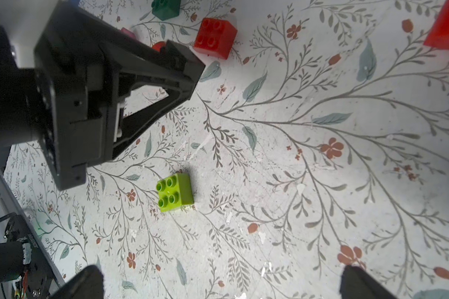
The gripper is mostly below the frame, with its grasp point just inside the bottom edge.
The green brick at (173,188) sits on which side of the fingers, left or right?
Left, as far as I can tell.

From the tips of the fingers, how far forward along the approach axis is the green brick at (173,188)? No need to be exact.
0.15 meters in the pointing direction.

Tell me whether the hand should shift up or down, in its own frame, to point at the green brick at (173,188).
You'd move down.

